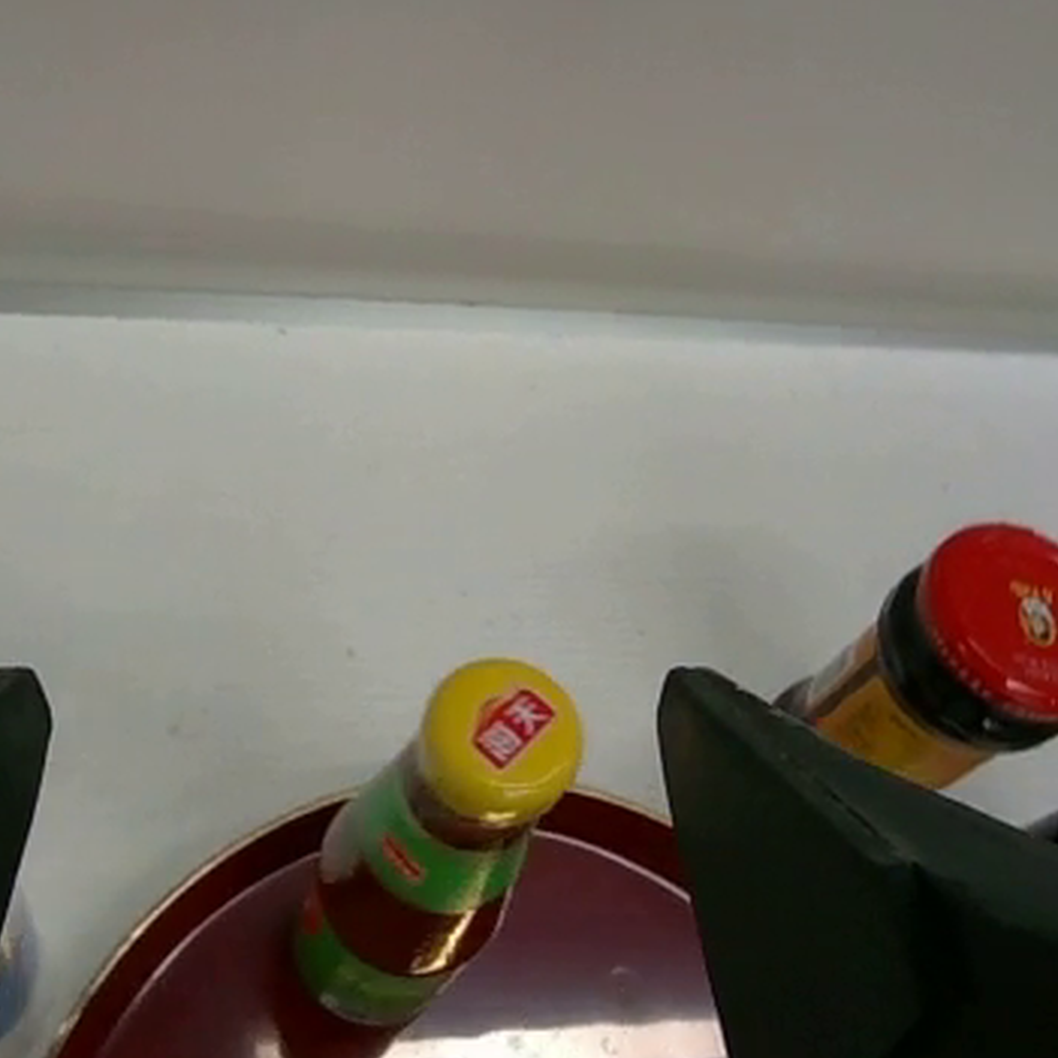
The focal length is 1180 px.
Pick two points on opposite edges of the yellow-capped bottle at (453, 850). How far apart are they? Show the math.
Physical span: about 4.4 cm
Endpoints: (354, 797), (511, 881)
Apparent span = sqrt((511 - 354)^2 + (881 - 797)^2) = 178 px
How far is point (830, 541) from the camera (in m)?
0.53
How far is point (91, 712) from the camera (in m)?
0.43
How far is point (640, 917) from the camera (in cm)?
42.1
